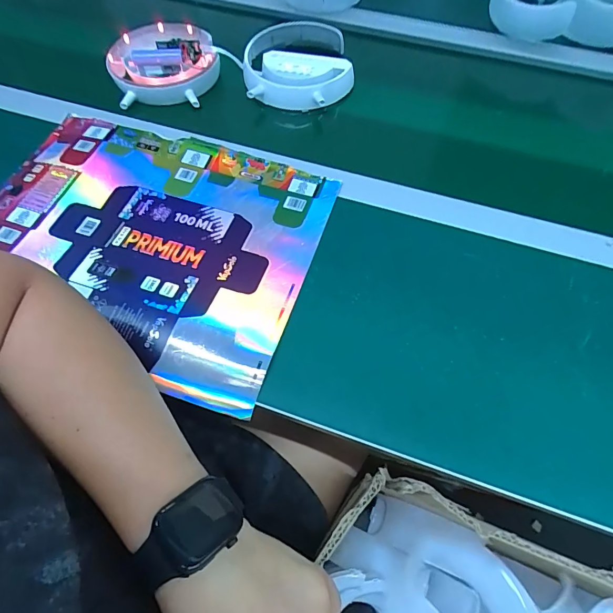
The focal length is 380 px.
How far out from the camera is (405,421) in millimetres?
323

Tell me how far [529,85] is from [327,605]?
78.9cm

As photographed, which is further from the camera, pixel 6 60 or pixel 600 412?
pixel 6 60

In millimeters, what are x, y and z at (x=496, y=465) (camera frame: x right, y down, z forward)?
(155, 130, 315)

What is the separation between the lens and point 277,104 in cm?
53.9

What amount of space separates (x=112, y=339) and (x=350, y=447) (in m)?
0.295

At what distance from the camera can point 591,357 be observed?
0.350m

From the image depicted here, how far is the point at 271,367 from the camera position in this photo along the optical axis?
13.54 inches

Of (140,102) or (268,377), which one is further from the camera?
(140,102)

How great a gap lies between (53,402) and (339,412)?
0.207m

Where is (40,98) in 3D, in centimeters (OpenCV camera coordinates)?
(-38.7, -30.3, 55.9)

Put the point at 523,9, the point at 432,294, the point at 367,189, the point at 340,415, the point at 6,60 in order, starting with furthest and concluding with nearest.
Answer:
the point at 6,60 > the point at 523,9 > the point at 367,189 > the point at 432,294 > the point at 340,415

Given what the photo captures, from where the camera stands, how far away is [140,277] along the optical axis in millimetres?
387

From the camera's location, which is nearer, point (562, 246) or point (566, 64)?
point (562, 246)

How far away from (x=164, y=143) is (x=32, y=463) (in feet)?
1.303

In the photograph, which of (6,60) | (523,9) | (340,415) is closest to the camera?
(340,415)

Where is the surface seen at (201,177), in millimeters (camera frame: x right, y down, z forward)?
(-122, -150, 446)

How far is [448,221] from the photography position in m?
0.418

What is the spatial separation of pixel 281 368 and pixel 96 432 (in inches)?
6.08

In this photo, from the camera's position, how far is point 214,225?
0.420 m

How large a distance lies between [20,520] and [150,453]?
6.7 cm

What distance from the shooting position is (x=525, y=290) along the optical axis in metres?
0.375

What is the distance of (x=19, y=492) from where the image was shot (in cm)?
18.8
